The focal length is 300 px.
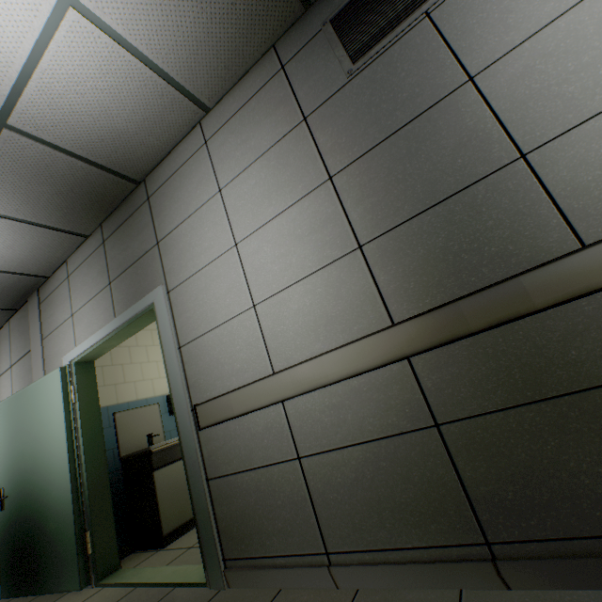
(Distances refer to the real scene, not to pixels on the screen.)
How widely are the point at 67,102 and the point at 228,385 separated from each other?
2233mm

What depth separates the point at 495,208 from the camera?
137 centimetres

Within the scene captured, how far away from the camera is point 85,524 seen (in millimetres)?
2818

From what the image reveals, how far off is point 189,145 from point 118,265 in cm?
136

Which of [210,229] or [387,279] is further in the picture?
[210,229]

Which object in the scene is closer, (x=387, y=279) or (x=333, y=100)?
(x=387, y=279)

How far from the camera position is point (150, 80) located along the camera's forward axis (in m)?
2.10

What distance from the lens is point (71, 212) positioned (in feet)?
9.61

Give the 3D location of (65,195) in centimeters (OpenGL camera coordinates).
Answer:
(-214, 96, -273)

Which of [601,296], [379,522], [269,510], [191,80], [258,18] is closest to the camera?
[601,296]

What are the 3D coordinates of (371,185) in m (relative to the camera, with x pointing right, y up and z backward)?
(0.39, 0.65, -1.69)

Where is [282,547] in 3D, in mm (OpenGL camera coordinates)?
(-108, -1455, -1773)

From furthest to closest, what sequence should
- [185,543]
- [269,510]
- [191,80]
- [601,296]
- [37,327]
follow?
[37,327]
[185,543]
[191,80]
[269,510]
[601,296]

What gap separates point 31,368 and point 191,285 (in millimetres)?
3122

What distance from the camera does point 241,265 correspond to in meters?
2.14

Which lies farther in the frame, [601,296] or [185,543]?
[185,543]

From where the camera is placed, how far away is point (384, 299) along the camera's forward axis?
1593 mm

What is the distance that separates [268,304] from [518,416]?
1.41 meters

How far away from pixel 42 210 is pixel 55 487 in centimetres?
270

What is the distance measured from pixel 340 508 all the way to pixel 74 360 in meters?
3.15

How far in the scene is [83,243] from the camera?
3.40 metres

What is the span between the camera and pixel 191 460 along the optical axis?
2180mm

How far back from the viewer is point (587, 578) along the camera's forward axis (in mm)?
1100
